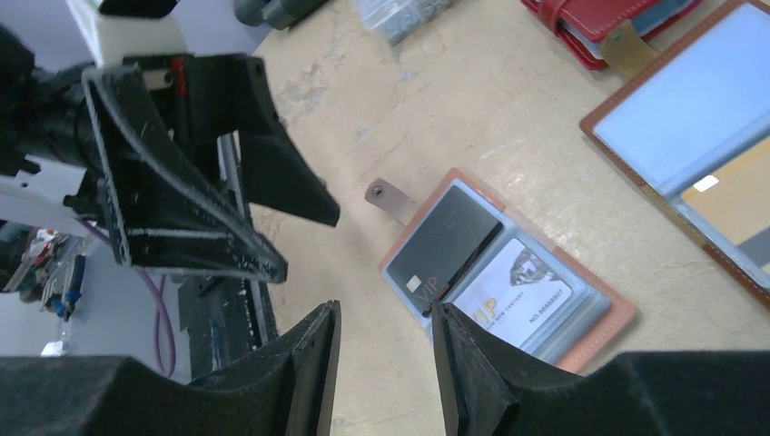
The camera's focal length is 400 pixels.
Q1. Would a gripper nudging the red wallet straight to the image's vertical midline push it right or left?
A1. left

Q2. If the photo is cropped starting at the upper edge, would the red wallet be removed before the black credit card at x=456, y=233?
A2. yes

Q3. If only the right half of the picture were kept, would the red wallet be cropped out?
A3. no

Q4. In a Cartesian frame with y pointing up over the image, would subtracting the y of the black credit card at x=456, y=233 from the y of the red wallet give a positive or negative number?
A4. positive

